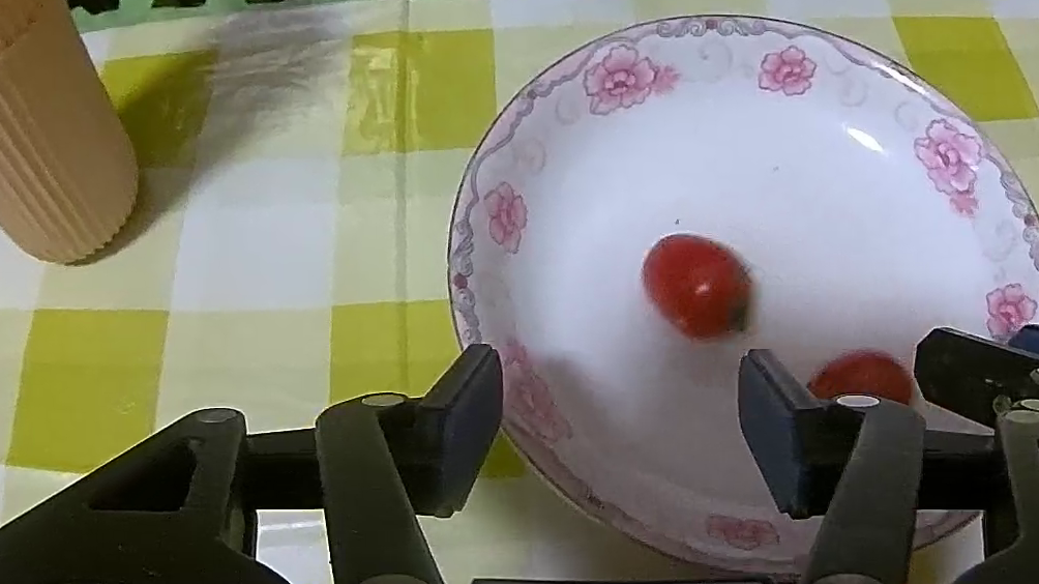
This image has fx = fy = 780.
(1) Once the picture is rotated 180 degrees, which would have the smaller top-origin y pixel value, the ribbed peach-coloured cylinder near [20, 64] or the small red tomato near [699, 284]?
Solution: the small red tomato
(2) If the small red tomato near [699, 284] is to end up where the ribbed peach-coloured cylinder near [20, 64] is now, must it go right or left in the camera view?
Solution: left
(3) Which way does the white plate near [877, 219] travel if it's shoved outward, away from the photo's middle, right or left?
Solution: right
